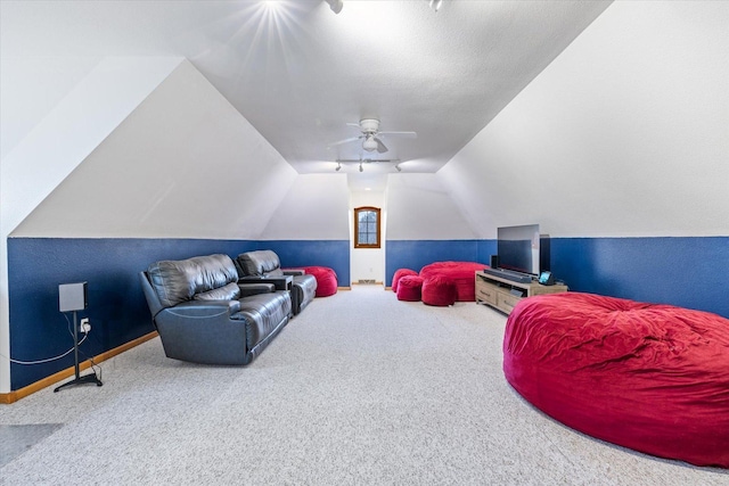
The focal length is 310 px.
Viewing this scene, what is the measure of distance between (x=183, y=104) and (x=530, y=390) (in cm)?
376

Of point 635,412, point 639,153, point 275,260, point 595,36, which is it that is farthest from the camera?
point 275,260

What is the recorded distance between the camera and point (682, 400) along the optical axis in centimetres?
165

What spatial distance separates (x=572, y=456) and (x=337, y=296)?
5.18m

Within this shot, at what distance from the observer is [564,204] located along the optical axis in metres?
3.88

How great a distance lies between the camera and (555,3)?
1906 mm

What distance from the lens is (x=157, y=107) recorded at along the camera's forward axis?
265cm

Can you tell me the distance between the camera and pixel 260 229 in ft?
23.2

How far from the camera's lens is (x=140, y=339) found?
3.59 metres

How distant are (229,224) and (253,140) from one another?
189 centimetres

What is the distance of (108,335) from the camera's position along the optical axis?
3160mm

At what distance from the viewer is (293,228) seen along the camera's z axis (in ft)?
24.1

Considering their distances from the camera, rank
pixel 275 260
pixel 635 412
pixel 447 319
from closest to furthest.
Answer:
pixel 635 412
pixel 447 319
pixel 275 260

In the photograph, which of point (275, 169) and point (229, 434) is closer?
point (229, 434)

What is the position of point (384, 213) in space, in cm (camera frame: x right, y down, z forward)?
(52, -78, 809)

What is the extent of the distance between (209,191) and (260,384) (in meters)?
2.76

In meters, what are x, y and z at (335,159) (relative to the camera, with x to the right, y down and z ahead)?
(-0.51, -1.45, 5.36)

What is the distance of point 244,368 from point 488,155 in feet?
13.5

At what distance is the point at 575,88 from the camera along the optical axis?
2568 millimetres

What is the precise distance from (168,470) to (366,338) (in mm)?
2385

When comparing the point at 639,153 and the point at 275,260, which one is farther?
the point at 275,260

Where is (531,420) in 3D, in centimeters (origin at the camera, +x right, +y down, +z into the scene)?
(112, 119, 206)

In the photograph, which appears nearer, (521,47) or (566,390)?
(566,390)
